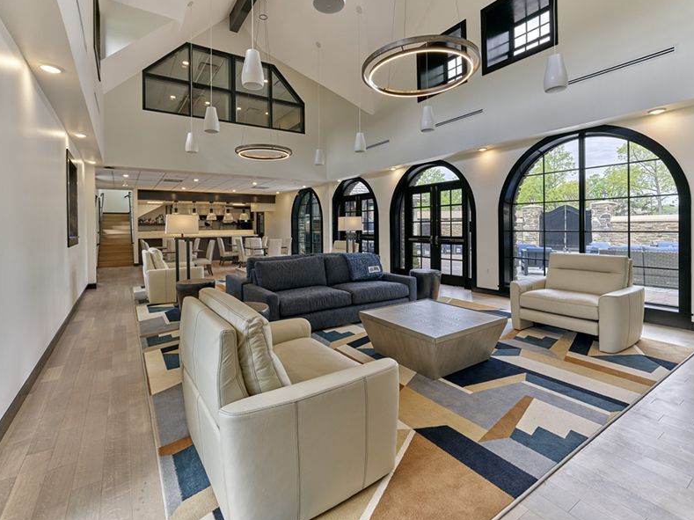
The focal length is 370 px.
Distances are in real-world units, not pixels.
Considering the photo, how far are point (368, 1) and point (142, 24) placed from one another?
377cm

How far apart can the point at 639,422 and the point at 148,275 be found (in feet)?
20.8

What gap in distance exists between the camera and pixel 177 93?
802cm

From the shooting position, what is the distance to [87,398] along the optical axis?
106 inches

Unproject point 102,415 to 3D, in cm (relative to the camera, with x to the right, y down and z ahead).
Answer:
(-162, 103, 242)

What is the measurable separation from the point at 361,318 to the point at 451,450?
1.67 metres

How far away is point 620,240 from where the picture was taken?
5.10 meters

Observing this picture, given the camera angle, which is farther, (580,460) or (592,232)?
(592,232)

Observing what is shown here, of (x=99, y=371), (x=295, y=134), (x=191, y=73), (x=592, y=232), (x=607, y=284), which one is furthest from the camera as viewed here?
(x=295, y=134)

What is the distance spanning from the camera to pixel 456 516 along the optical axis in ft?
5.06

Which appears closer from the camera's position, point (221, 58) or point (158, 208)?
point (221, 58)

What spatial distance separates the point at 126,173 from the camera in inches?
341

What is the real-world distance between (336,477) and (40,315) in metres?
3.29

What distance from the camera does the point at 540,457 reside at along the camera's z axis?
1.94 metres

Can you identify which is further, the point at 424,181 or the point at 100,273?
the point at 100,273

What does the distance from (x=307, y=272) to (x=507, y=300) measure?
3.46 meters

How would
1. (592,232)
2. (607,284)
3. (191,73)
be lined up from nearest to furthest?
(607,284), (592,232), (191,73)

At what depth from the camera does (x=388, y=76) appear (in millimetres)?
7597

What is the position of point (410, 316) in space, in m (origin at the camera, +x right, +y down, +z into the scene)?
(0.59, 0.52, 3.41)

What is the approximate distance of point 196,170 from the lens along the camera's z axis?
8.21 metres

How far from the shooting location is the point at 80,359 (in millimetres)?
3464

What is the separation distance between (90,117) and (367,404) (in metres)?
4.74

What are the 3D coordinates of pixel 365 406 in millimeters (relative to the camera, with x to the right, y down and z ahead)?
(80, 631, 1582)
